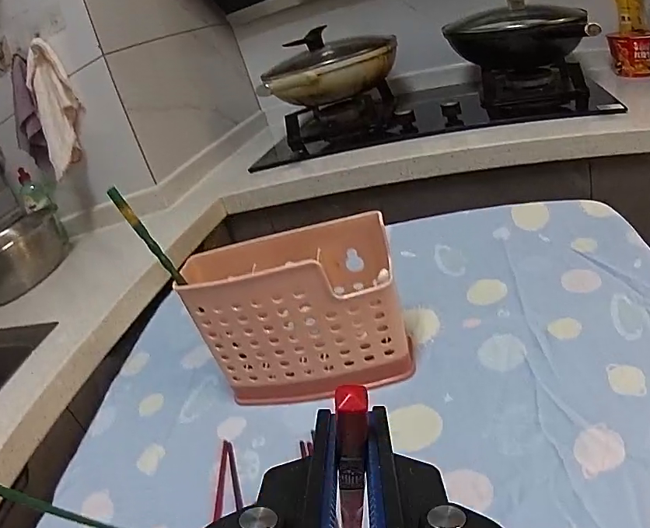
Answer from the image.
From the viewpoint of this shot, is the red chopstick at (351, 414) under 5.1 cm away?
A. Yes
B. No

B

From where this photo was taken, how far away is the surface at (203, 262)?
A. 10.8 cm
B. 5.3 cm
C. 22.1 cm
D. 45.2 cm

D

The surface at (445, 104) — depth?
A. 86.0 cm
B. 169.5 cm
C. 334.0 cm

A

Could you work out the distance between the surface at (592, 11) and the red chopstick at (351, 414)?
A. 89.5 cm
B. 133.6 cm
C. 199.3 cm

B

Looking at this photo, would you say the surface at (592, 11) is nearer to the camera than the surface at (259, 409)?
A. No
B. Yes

A

